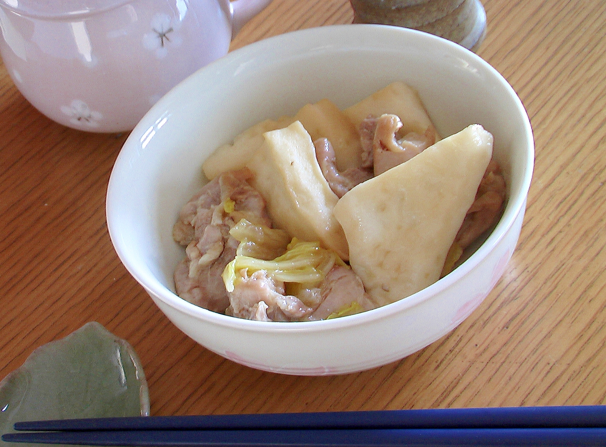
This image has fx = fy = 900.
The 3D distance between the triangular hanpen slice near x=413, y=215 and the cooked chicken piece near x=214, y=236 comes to 6.5 centimeters.
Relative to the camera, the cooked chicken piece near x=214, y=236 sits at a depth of 28.7 centimeters.
